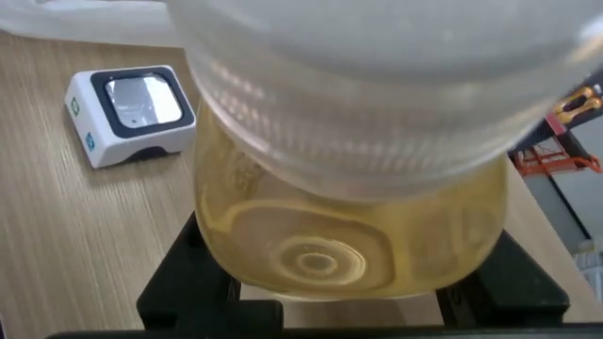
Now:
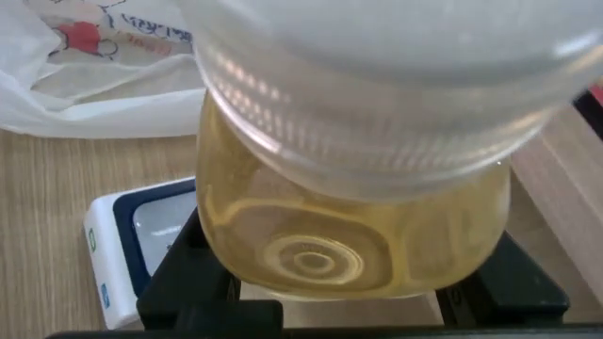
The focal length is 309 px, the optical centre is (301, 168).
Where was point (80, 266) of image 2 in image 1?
[68, 136]
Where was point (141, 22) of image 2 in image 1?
out of view
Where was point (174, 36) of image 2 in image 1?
out of view
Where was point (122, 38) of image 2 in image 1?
out of view
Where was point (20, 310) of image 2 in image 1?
[30, 156]
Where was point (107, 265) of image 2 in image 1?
[93, 120]
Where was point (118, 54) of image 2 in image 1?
out of view
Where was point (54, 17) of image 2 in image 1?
out of view
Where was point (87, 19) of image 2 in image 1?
out of view
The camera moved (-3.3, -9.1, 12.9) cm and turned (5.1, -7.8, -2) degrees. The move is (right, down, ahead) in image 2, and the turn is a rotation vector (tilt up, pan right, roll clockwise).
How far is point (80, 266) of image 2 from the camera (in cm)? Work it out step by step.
In image 1: (68, 136)
Lens distortion: small
Without the rotation = (68, 136) rotated by (-5.1, 7.8, 2) degrees = (130, 159)
Shift in y = 159 - 266 = -107 px
Pixels from centre = 159 - 168 = -9 px
Depth = (focal length * move down - pixels from centre * move ahead) / shift = (309 * (-9.1) - (-9) * 12.9) / (-107) = (-2811.9 - (-116.1)) / (-107) = -2695.8 / (-107) = 25.2 cm
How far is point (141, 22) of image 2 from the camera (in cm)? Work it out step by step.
In image 1: out of view, so can't triangulate
Depth by eye: about 35.6 cm
